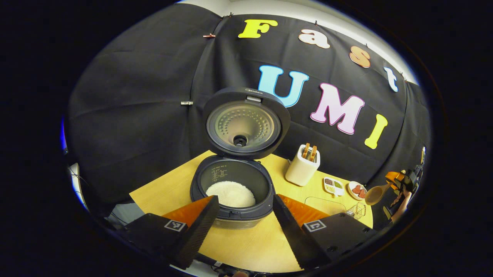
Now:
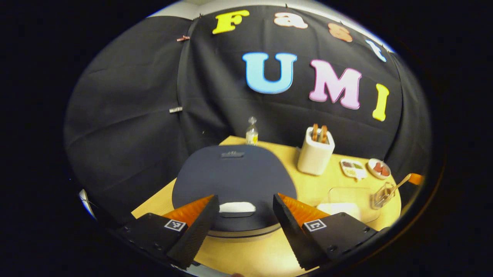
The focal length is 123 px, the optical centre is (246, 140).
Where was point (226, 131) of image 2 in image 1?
hidden
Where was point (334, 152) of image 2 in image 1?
[318, 170]
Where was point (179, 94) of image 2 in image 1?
[193, 89]
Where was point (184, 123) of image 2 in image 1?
[191, 117]
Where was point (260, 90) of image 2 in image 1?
hidden
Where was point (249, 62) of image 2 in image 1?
[264, 73]
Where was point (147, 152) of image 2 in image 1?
[151, 137]
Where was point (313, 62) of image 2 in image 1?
[322, 85]
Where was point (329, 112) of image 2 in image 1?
[324, 133]
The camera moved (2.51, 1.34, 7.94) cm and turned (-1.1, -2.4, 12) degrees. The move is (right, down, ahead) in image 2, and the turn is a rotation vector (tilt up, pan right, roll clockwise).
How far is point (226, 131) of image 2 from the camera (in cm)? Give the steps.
Same point in image 1: hidden, so can't triangulate
Estimated depth ≈ 85.3 cm
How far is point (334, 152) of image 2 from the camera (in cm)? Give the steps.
Same point in image 1: (318, 170)
Lens distortion: too large to triangulate
Estimated depth ≈ 65.8 cm
